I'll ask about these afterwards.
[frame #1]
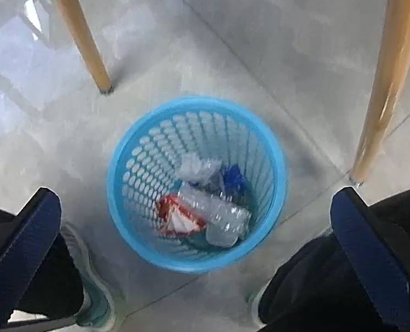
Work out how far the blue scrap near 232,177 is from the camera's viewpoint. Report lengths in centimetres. 64.8
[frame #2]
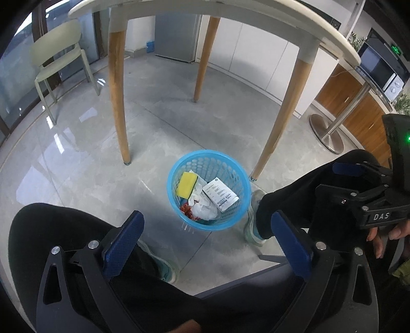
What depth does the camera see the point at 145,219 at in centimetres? 58.0
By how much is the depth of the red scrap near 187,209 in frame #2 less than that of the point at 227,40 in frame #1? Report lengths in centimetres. 37.4
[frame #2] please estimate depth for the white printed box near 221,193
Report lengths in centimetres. 49.1
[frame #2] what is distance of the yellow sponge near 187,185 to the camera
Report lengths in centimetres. 48.3
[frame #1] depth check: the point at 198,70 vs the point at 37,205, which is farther point at 198,70
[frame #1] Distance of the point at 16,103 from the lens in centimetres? 92.4
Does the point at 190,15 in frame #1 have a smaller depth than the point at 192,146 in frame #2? no
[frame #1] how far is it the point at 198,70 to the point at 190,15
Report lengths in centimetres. 20.9
